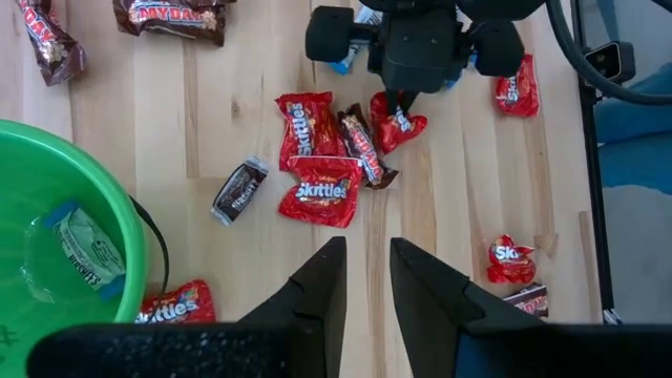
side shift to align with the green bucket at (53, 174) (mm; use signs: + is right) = -226
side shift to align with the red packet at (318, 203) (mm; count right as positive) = -31
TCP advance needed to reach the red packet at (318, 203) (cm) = 22
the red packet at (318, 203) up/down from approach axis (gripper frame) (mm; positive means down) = 71
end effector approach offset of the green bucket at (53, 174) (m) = 0.15
